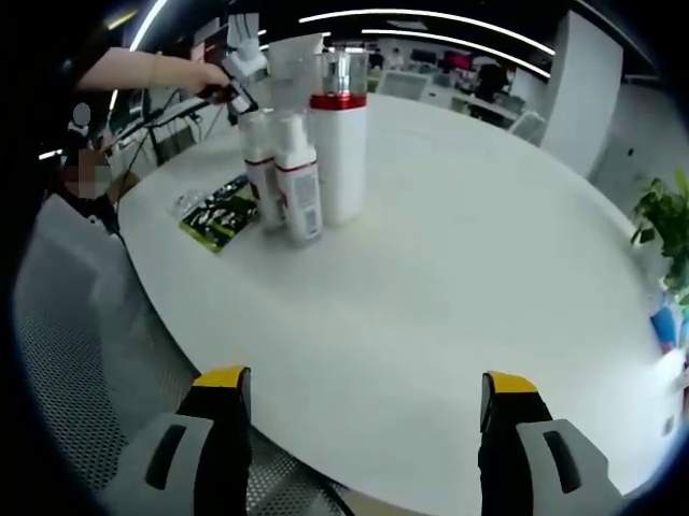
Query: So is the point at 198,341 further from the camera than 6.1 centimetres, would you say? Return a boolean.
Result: True
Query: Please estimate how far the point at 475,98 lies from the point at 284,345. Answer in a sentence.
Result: As the crow flies, the point at 475,98 to the point at 284,345 is 295.1 centimetres.
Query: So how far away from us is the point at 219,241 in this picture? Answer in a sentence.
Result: Relative to the camera, the point at 219,241 sits at a depth of 21.0 centimetres.
